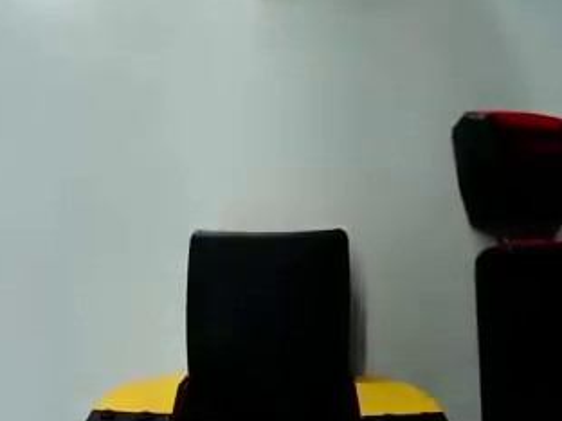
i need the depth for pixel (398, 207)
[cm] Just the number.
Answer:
14.2
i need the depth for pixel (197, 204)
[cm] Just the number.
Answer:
14.9
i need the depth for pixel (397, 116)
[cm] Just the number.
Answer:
15.5
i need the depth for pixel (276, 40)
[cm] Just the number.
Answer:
17.3
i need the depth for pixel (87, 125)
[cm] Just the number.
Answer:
16.7
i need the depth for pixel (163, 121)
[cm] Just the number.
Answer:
16.3
